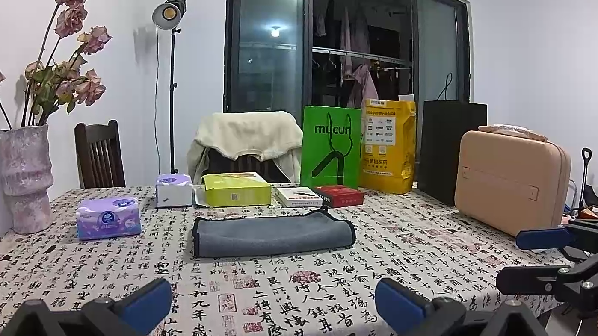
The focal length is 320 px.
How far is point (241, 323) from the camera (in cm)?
35.9
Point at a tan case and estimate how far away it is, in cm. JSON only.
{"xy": [511, 178], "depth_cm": 58.3}
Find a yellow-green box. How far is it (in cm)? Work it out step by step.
Pixel: (235, 189)
Opposite edges: (204, 190), (271, 188)
Apparent size = √((271 − 204)² + (190 − 188)²) = 67 px
True size ≈ 17.3 cm
Depth = focal length × true size ÷ apparent size = 320 × 17.3 ÷ 67 = 82.6 cm
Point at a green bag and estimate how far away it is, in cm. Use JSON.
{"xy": [332, 153], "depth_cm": 97.2}
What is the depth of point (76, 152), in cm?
102.4
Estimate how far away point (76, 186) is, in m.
1.029
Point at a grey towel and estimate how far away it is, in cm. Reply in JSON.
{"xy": [272, 236], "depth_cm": 57.5}
